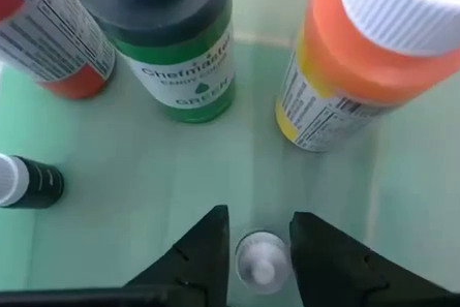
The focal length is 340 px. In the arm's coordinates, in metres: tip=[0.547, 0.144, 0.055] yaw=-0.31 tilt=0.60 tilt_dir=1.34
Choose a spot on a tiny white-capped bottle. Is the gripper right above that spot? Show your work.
Tiny white-capped bottle: at (261, 258)
Where the gripper would land: (262, 226)
Gap right in the picture ~ -0.002 m
Gap up in the picture ~ -0.011 m
Picture right, in the arm's axes = (cos(yaw), sin(yaw)) = (cos(-0.31), sin(-0.31)) = (0.952, -0.305)
Picture up, in the arm's axes = (-sin(yaw), cos(yaw)) = (0.305, 0.952)
Move = gap right * picture right + gap up * picture up = -0.002 * (0.952, -0.305) + (-0.011) * (0.305, 0.952) = (-0.005, -0.010) m
Target = tip + move = (0.547, 0.144) + (-0.005, -0.010) = (0.542, 0.134) m
Length of the move = sqrt((-0.005)**2 + (-0.010)**2) = 0.011 m
Lined up (within 0.02 m)? 0.011 < 0.02, so yes
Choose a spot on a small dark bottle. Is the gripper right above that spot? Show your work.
Small dark bottle: at (3, 181)
Where the gripper would land: (262, 226)
Gap right in the picture ~ -0.083 m
Gap up in the picture ~ 0.012 m
Picture right, in the arm's axes = (cos(yaw), sin(yaw)) = (cos(-0.31), sin(-0.31)) = (0.952, -0.305)
Picture up, in the arm's axes = (-sin(yaw), cos(yaw)) = (0.305, 0.952)
Move = gap right * picture right + gap up * picture up = -0.083 * (0.952, -0.305) + 0.012 * (0.305, 0.952) = (-0.075, 0.037) m
Target = tip + move = (0.547, 0.144) + (-0.075, 0.037) = (0.472, 0.181) m
Length of the move = sqrt((-0.075)**2 + 0.037**2) = 0.084 m
Lined up (within 0.02 m)? 0.084 >= 0.02, so no
